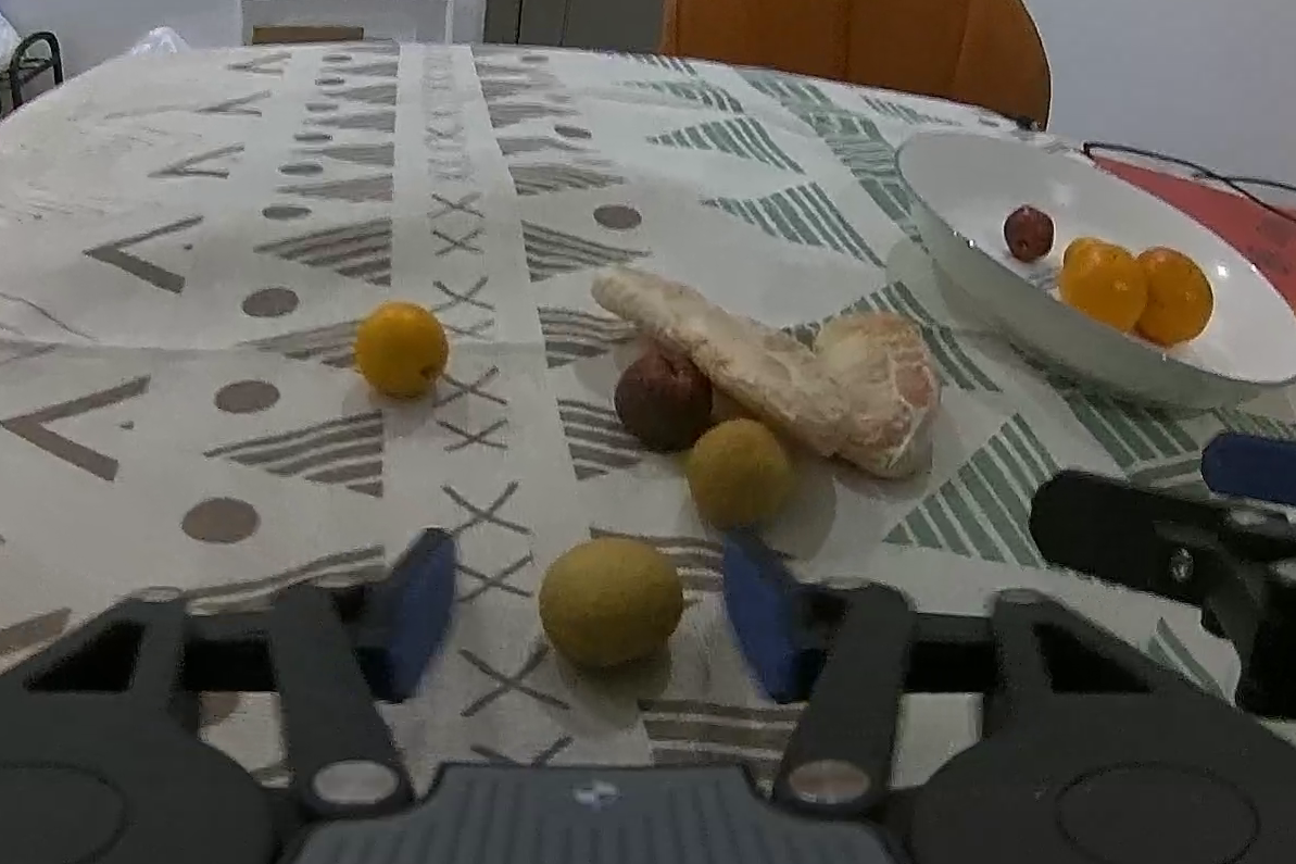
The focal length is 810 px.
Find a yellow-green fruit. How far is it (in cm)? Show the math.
Location: (609, 602)
Opposite edges: (541, 621), (683, 586)
Apparent size = sqrt((683 - 541)^2 + (621 - 586)^2) = 146 px
True size ≈ 2.8 cm
Distance from the camera = focal length * true size / apparent size = 810 * 2.8 / 146 = 15.5 cm
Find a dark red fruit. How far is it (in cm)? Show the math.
Location: (662, 401)
Opposite edges: (634, 438), (695, 365)
Apparent size = sqrt((695 - 634)^2 + (438 - 365)^2) = 95 px
True size ≈ 2.4 cm
Distance from the camera = focal length * true size / apparent size = 810 * 2.4 / 95 = 20.5 cm
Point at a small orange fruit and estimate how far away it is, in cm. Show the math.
Location: (401, 349)
Opposite edges: (367, 316), (436, 385)
Apparent size = sqrt((436 - 367)^2 + (385 - 316)^2) = 98 px
True size ≈ 2.6 cm
Distance from the camera = focal length * true size / apparent size = 810 * 2.6 / 98 = 21.5 cm
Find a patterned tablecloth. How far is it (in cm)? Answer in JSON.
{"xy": [59, 303], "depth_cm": 22.5}
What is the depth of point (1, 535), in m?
0.15
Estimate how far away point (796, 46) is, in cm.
76.2
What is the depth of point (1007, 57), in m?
0.77
